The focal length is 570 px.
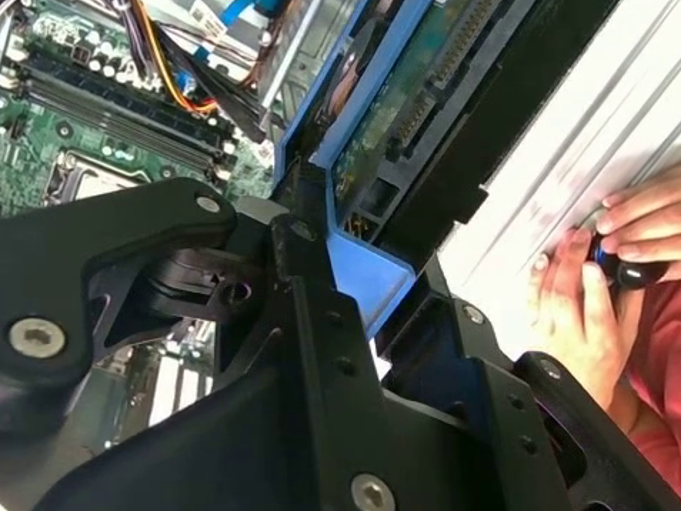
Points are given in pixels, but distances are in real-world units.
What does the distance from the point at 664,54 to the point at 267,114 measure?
319 mm

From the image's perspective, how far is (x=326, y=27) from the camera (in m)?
0.252

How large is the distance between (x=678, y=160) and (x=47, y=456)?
54.5 centimetres

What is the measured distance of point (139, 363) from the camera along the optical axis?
0.483 m

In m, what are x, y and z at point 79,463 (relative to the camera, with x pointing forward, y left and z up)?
(0.069, 0.032, -0.026)

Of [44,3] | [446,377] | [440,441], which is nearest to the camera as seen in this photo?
[440,441]

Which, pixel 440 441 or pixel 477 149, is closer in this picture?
pixel 440 441

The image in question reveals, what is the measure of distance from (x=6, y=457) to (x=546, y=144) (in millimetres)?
469

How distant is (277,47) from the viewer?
30.2cm

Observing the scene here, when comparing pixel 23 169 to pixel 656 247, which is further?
pixel 656 247

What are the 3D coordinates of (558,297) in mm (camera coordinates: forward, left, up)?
(499, -190, -37)

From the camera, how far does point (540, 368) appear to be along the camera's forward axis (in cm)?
12.1

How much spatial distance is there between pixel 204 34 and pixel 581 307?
1.238ft

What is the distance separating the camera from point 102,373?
0.456 m

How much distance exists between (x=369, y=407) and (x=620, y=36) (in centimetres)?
44.4

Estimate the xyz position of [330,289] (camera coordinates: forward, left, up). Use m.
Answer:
(0.102, 0.002, -0.006)

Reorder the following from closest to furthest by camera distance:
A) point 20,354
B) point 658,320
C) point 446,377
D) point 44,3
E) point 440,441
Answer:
point 20,354, point 440,441, point 446,377, point 44,3, point 658,320

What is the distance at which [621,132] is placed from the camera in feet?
1.543

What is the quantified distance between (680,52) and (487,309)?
265 mm

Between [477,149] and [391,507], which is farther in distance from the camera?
[477,149]

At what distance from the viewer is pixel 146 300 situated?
110 millimetres

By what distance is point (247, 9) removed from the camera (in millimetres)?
323

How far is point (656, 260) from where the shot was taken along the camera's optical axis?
1.569 feet
